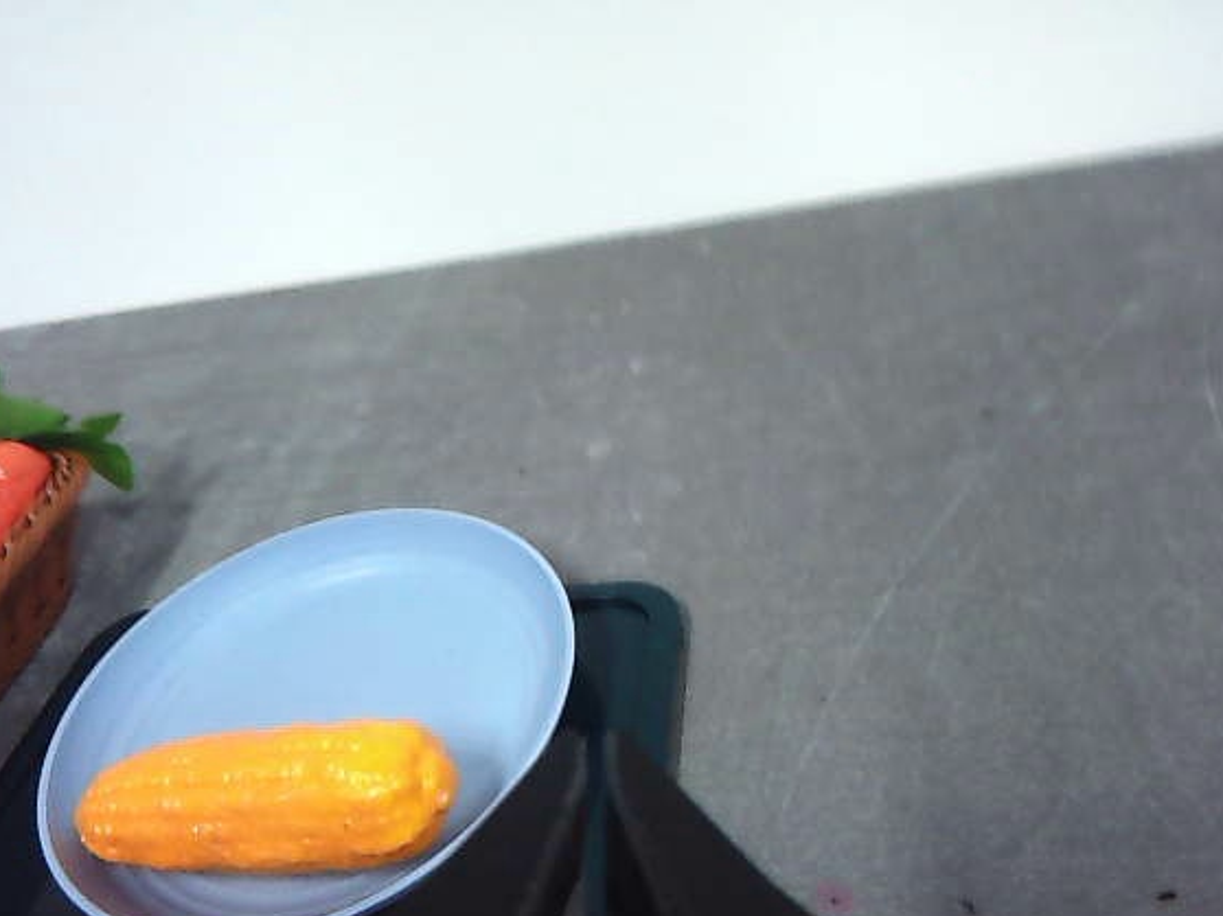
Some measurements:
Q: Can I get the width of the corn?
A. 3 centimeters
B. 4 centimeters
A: B. 4 centimeters
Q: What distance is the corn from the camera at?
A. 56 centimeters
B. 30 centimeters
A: B. 30 centimeters
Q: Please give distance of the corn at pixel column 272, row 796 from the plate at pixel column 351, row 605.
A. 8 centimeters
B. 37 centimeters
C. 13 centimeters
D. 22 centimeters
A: C. 13 centimeters
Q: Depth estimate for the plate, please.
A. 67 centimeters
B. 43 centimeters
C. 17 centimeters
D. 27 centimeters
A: B. 43 centimeters
